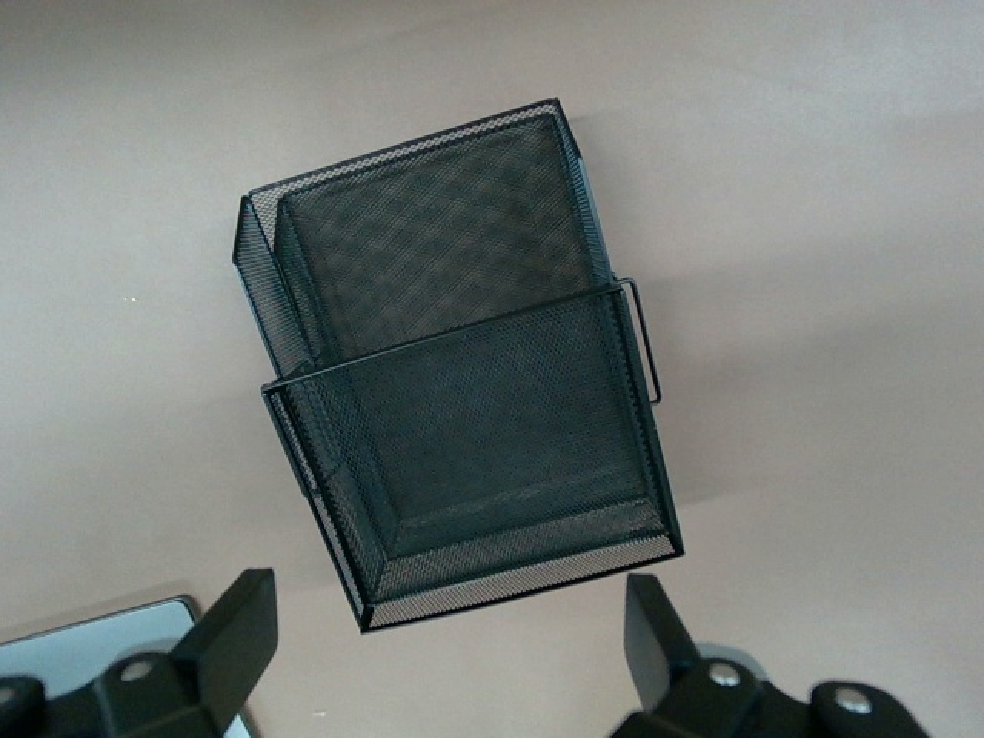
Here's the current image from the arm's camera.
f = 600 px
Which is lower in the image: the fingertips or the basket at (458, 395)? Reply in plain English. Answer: The fingertips are lower in the image.
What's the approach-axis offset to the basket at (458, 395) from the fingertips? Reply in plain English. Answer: Along the tool axis, the basket at (458, 395) sits beyond the tool tip by 38.9 centimetres.
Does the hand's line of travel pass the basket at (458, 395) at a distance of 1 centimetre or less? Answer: no
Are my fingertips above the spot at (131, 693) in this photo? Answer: Yes.
